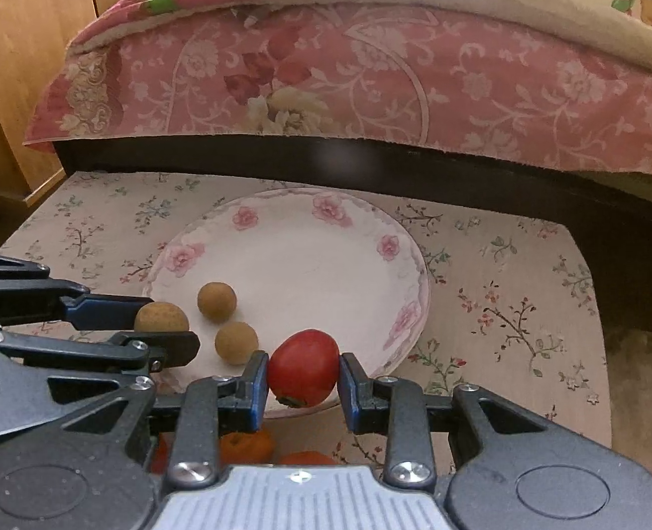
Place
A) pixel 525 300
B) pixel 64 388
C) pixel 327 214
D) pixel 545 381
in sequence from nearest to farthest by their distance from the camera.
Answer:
pixel 64 388
pixel 545 381
pixel 525 300
pixel 327 214

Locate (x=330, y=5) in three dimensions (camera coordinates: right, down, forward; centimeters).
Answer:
(0.7, -21.5, 25.5)

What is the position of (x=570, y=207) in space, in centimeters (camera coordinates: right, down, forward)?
(21.3, -5.1, 27.1)

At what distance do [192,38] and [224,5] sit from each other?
50 mm

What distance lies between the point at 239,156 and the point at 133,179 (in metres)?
0.142

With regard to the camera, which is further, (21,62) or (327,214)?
(21,62)

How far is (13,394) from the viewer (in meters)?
0.071

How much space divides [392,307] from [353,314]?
2.5 cm

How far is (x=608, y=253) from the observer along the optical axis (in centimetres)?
28.4

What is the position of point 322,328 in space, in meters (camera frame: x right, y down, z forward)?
(-0.002, 0.040, 0.233)

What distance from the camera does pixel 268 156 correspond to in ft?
1.102

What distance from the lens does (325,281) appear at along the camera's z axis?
0.848 ft

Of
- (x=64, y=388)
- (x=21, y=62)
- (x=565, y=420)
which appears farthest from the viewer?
(x=21, y=62)

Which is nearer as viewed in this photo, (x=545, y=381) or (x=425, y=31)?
(x=545, y=381)

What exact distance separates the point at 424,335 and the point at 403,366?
0.085 feet

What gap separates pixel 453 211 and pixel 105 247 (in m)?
0.319

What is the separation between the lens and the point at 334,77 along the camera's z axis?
0.909 feet

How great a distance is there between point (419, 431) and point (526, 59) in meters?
0.281

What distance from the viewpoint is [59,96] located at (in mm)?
345

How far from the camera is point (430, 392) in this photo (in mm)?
207

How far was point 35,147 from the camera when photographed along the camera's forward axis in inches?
15.17

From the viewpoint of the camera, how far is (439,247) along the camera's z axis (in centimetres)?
28.3
